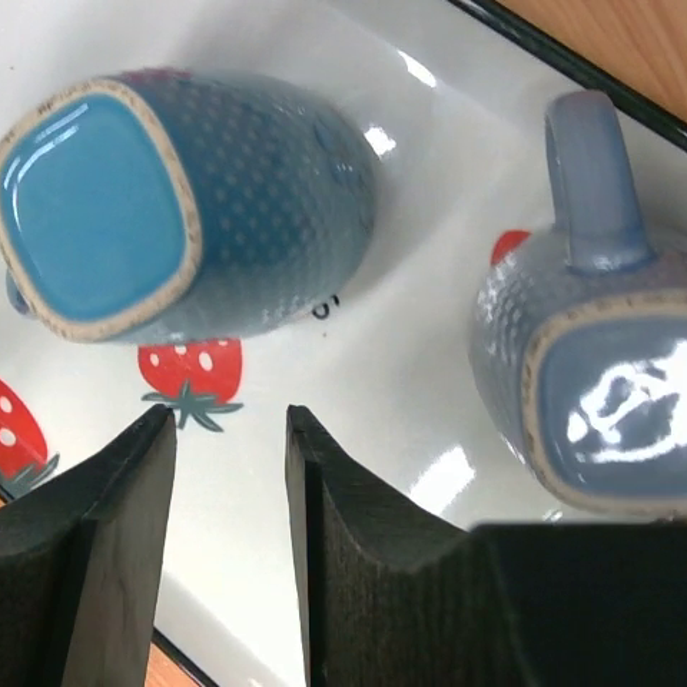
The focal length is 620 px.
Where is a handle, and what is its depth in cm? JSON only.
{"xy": [598, 215], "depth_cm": 12.4}
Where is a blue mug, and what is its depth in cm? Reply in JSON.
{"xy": [181, 185], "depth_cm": 11.8}
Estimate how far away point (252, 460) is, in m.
0.245
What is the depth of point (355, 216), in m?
0.185
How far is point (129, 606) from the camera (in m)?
0.097
